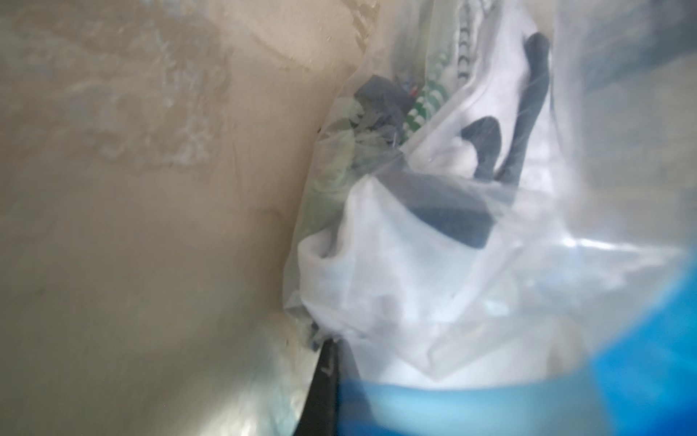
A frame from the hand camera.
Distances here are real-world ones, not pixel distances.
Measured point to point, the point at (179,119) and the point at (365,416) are 0.120 meters apart.
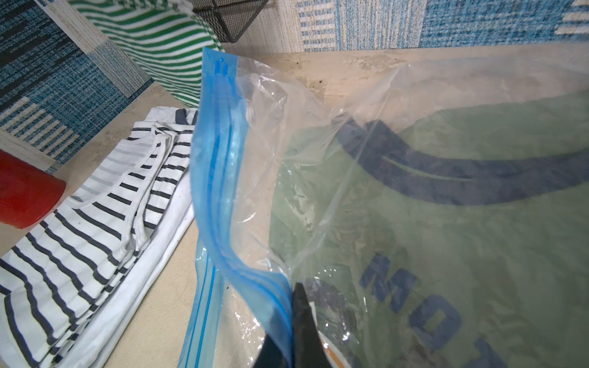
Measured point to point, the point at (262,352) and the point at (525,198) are 0.210 meters apart.
